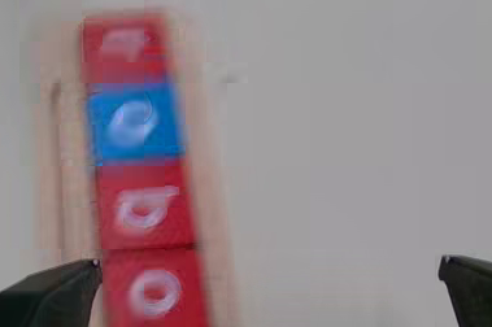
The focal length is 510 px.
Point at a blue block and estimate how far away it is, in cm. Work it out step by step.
Location: (133, 118)
Endpoints: (90, 126), (177, 117)
Size in the image = √((177 - 90)² + (126 - 117)²) = 87 px
Physical size ≈ 3.0 cm
Depth = focal length · physical size / size in the image = 510 · 3.0 / 87 = 17.6 cm
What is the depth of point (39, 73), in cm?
18.3
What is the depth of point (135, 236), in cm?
16.1
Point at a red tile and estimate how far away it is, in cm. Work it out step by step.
Location: (153, 290)
Endpoints: (107, 307), (203, 297)
Size in the image = √((203 - 107)² + (307 - 297)²) = 97 px
Physical size ≈ 3.0 cm
Depth = focal length · physical size / size in the image = 510 · 3.0 / 97 = 15.8 cm
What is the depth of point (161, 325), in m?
0.155
